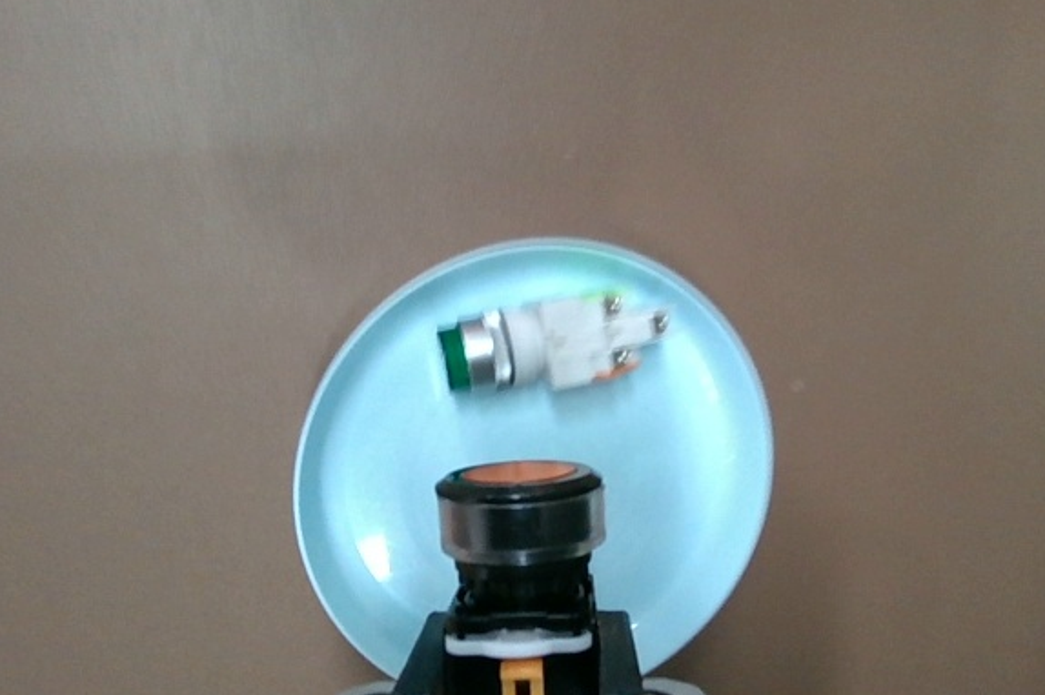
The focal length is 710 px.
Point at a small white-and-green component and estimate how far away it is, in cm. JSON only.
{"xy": [581, 341], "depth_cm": 24.2}
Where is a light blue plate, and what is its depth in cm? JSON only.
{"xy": [674, 433], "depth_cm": 29.1}
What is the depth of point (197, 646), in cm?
25.8
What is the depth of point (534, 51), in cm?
25.5
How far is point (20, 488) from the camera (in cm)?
23.4
